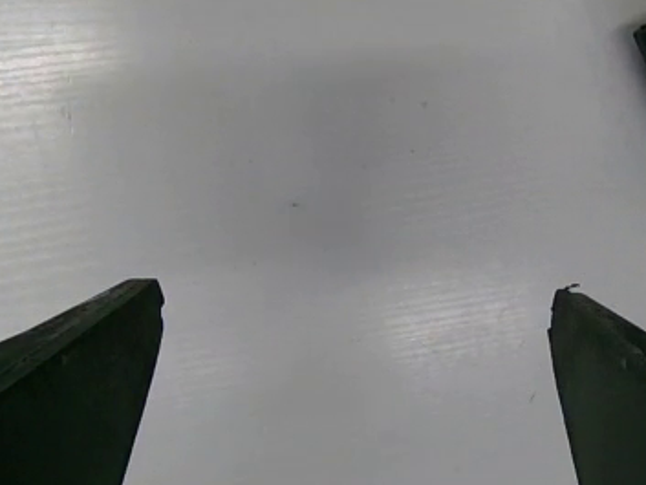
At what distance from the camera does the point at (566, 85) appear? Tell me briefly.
35.8 centimetres.
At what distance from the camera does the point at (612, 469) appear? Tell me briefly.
10.6 centimetres.
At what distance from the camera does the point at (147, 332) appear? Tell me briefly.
14.6 centimetres.
